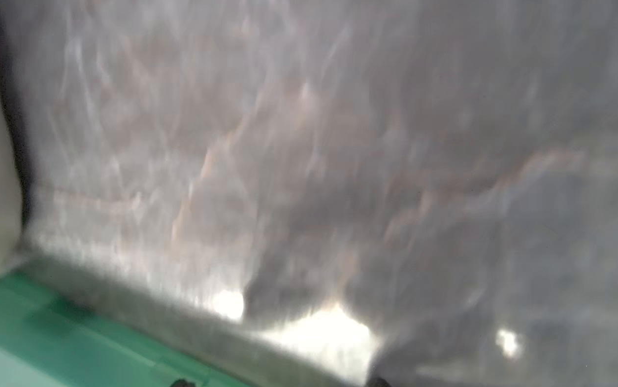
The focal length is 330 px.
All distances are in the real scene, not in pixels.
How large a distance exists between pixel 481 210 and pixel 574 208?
15mm

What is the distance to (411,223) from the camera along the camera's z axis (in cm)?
7.8

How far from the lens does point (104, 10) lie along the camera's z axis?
8.2cm

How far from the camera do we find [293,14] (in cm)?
7.2

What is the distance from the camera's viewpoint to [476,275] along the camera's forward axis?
0.077m

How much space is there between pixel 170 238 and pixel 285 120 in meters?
0.050

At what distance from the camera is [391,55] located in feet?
0.229

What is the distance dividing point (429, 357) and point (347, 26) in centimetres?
7.5

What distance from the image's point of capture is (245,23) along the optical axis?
0.245ft

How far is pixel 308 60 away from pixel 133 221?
0.229ft

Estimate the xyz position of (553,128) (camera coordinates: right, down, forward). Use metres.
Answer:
(0.044, -0.011, 0.067)

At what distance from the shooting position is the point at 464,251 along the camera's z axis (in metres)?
0.077

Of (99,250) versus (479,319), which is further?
(99,250)

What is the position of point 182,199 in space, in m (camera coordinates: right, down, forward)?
(-0.036, 0.002, 0.092)

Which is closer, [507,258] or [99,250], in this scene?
[507,258]

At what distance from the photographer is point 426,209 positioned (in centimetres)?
7.6

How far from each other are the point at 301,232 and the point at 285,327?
0.029 meters

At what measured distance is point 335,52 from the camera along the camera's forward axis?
0.236 feet

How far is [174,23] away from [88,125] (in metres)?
0.041

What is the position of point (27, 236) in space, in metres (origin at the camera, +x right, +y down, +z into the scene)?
(-0.108, 0.015, 0.115)
